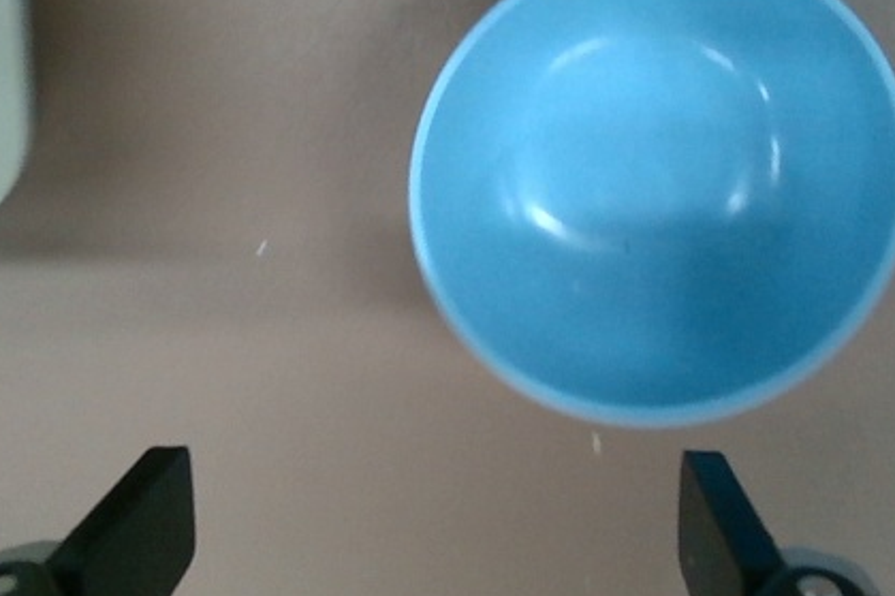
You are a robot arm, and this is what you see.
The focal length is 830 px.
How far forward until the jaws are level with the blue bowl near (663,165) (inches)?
4.1

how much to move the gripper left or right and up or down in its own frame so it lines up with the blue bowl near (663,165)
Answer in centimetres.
right: 6.6, up: 6.0

